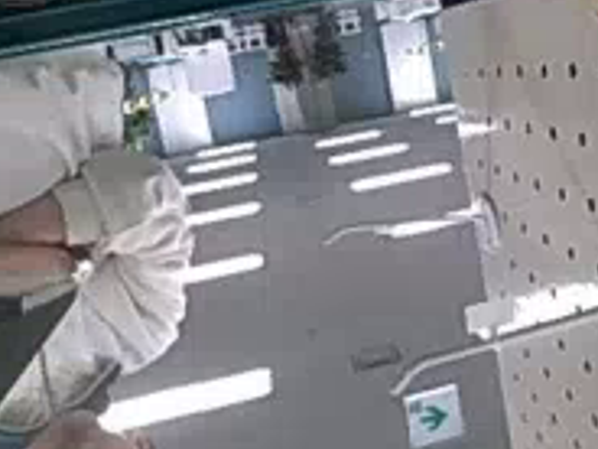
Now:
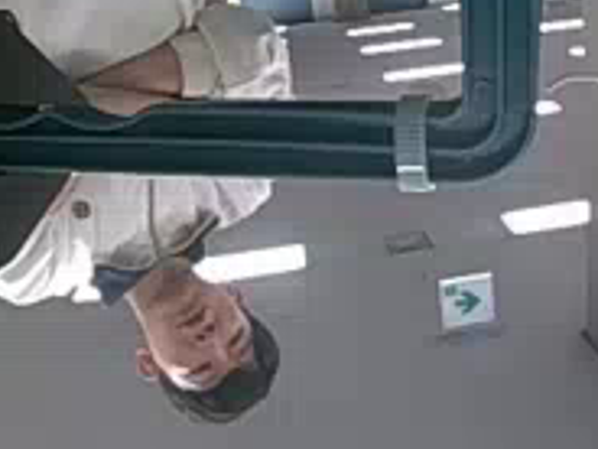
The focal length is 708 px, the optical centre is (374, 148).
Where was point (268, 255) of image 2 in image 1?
[228, 383]
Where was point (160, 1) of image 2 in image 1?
[39, 154]
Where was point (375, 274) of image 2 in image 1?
[341, 396]
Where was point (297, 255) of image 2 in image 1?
[262, 381]
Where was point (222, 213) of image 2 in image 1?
[125, 359]
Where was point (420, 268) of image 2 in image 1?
[387, 385]
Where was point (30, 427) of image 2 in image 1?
out of view
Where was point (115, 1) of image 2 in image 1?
out of view
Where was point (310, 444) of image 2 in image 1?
out of view
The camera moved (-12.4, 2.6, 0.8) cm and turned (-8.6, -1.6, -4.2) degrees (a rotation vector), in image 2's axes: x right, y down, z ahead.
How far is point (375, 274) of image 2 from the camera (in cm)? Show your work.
In image 1: (341, 396)
Lens distortion: small
Corrected for the turn = (341, 396) rotated by (8.6, 1.6, 4.2) degrees = (348, 279)
Parallax in x = 348 - 375 = -27 px
Pixels from centre = 348 - 374 = -26 px
Depth = (focal length × move right - pixels from centre × move ahead) / parallax = (708 × (-12.4) - (-26) × 0.8) / (-27) = (-8779.2 - (-20.8)) / (-27) = -8758.4 / (-27) = 324.4 cm
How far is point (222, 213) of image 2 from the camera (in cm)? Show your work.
In image 1: (125, 359)
Lens distortion: small
Corrected for the turn = (125, 359) rotated by (8.6, 1.6, 4.2) degrees = (144, 229)
Parallax in x = 144 - 222 = -78 px
Pixels from centre = 144 - 374 = -230 px
Depth = (focal length × move right - pixels from centre × move ahead) / parallax = (708 × (-12.4) - (-230) × 0.8) / (-78) = (-8779.2 - (-184)) / (-78) = -8595.2 / (-78) = 110.2 cm
